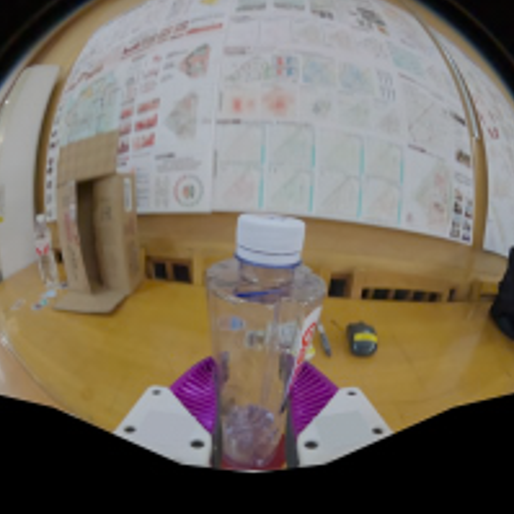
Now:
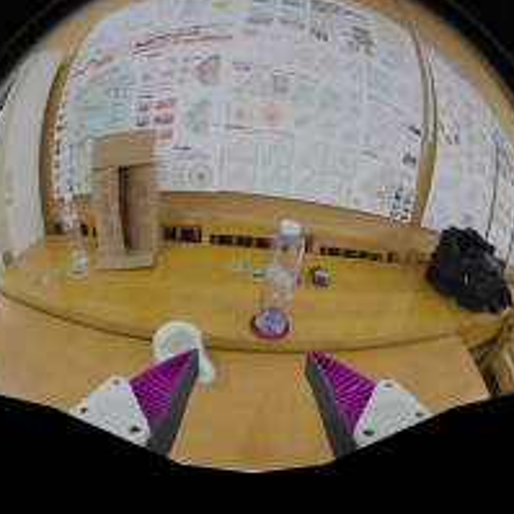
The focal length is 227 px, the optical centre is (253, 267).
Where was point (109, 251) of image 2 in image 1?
[76, 287]
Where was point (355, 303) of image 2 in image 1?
[416, 383]
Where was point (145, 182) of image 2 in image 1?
[110, 199]
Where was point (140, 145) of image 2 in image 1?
[101, 152]
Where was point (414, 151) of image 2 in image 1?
[465, 145]
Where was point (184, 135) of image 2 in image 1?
[168, 140]
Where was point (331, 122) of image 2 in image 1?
[361, 107]
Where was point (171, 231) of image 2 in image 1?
[161, 266]
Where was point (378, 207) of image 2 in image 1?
[437, 226]
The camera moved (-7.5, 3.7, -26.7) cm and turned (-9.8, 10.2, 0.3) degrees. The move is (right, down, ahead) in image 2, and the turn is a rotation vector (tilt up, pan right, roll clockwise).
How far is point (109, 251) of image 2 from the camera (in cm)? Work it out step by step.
In image 1: (76, 287)
Lens distortion: too large to triangulate
Estimated depth ≈ 64.9 cm
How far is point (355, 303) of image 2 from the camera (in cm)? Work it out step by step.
In image 1: (416, 383)
Lens distortion: too large to triangulate
Estimated depth ≈ 59.2 cm
